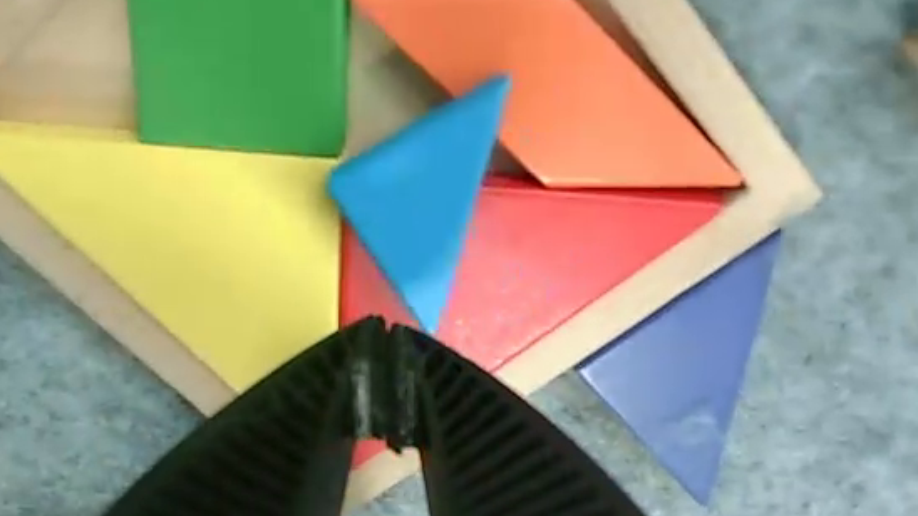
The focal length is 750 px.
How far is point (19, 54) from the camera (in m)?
0.13
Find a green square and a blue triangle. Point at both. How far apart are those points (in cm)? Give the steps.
Green square: pixel (238, 41), depth ≈ 12.4 cm
Blue triangle: pixel (419, 191), depth ≈ 12.4 cm
Offset across the image ≈ 3.9 cm
Depth offset = 12.4 - 12.4 = 0.0 cm
Straight-line distance = sqrt(offset across the image^2 + depth offset^2) = sqrt(3.9^2 + 0.0^2) = 3.9 cm
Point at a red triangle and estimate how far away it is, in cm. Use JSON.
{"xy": [553, 258], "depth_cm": 13.8}
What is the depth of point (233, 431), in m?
0.10
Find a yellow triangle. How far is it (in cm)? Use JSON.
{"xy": [168, 232], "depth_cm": 13.7}
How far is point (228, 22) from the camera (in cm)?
12.3
